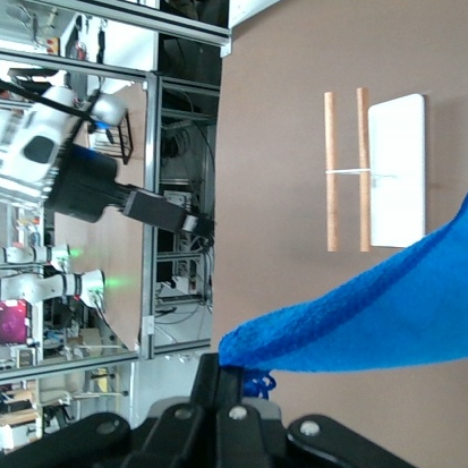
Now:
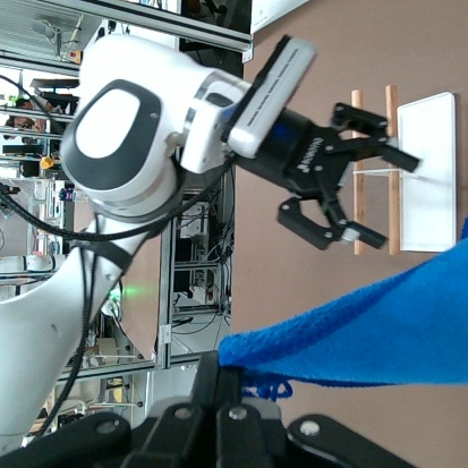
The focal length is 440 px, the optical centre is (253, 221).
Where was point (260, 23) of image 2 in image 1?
[238, 17]
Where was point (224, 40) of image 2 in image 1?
[202, 34]
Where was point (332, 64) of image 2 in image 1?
[308, 61]
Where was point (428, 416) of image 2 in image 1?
[398, 403]
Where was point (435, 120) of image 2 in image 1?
[406, 120]
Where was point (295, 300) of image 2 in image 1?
[273, 293]
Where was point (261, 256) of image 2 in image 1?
[240, 250]
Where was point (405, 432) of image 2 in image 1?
[376, 418]
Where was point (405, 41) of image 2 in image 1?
[377, 42]
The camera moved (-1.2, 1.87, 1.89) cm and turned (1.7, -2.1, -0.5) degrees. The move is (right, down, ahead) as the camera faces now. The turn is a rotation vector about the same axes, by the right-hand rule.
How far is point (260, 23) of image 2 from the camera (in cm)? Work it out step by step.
Same point in image 1: (238, 17)
Lens distortion: small
Without the rotation = (238, 17) rotated by (-1.7, 2.1, 0.5) degrees = (256, 33)
Parallax in y = 33 - 23 = 10 px
Pixels from centre = 33 - 221 = -188 px
Depth = (focal length * move down - pixels from centre * move ahead) / parallax = (440 * 1.87 - (-188) * 1.89) / 10 = (822.8 - (-355.32)) / 10 = 1178.12 / 10 = 117.8 cm
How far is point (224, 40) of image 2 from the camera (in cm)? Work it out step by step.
Same point in image 1: (202, 34)
Lens distortion: small
Without the rotation = (202, 34) rotated by (-1.7, 2.1, 0.5) degrees = (220, 49)
Parallax in y = 49 - 40 = 9 px, too small to triangulate
Depth by eye ~ 119.7 cm
